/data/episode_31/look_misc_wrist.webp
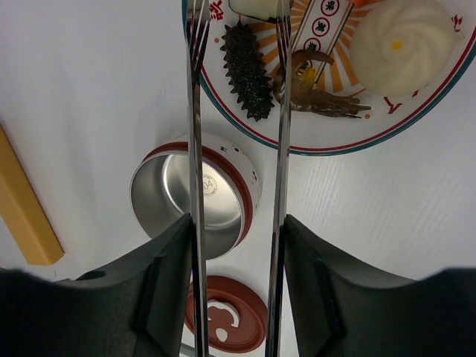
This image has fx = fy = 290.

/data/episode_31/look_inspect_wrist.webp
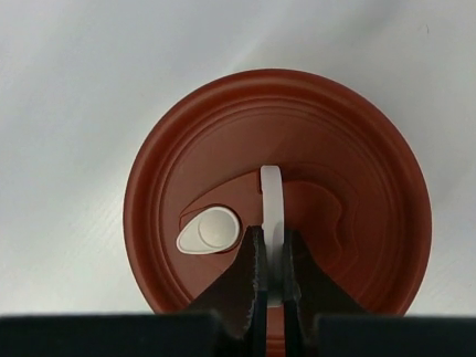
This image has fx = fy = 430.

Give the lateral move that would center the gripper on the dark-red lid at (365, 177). right 3.0 cm
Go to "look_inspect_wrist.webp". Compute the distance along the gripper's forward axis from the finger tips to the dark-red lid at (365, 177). 1.2 cm
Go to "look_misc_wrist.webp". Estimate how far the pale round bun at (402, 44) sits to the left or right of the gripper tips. right 9.5 cm
